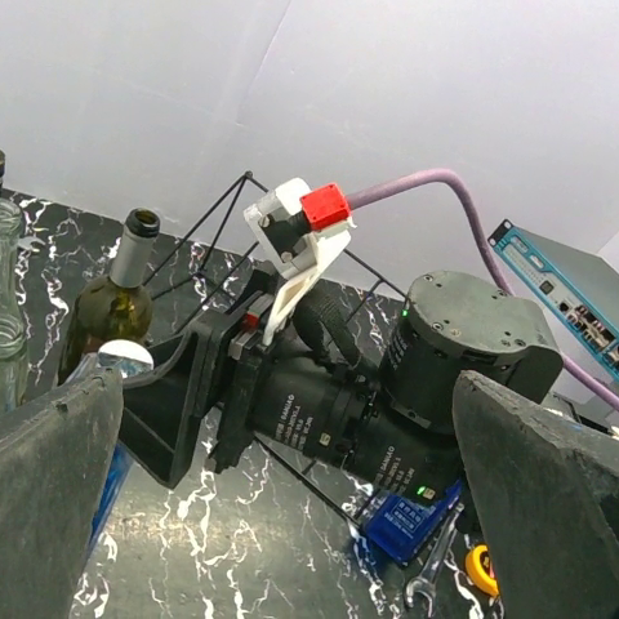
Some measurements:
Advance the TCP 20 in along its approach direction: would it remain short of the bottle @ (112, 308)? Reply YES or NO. NO.
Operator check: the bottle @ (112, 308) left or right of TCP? Left.
